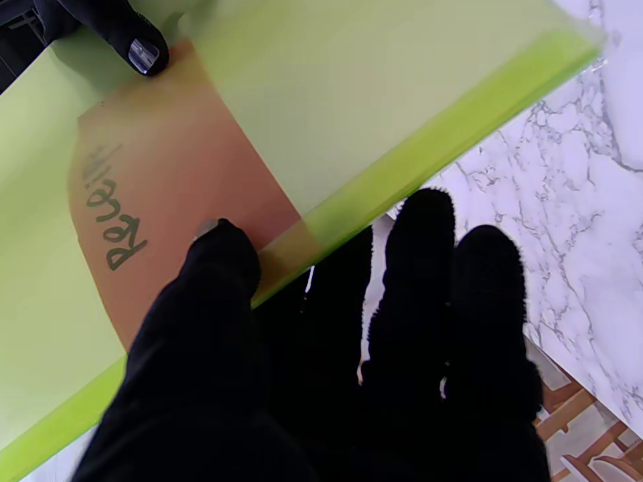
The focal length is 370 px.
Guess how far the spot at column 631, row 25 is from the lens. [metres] 0.19 metres
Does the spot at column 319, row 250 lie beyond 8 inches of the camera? No
